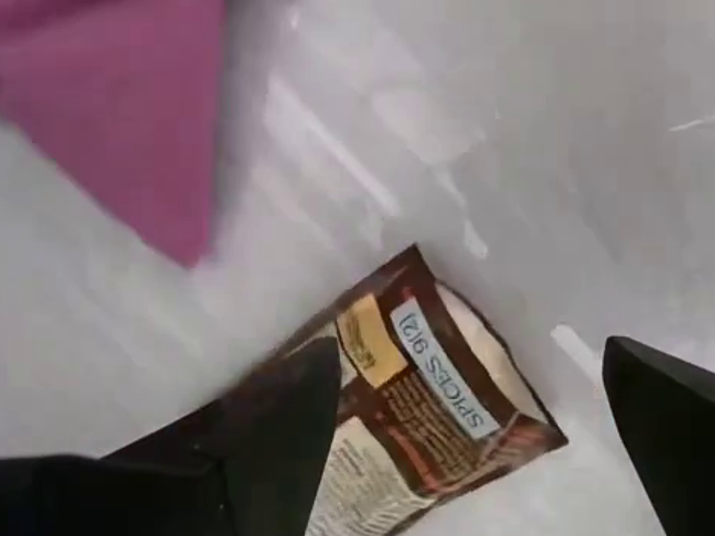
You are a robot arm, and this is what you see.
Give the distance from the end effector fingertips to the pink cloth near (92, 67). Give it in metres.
~0.126 meters
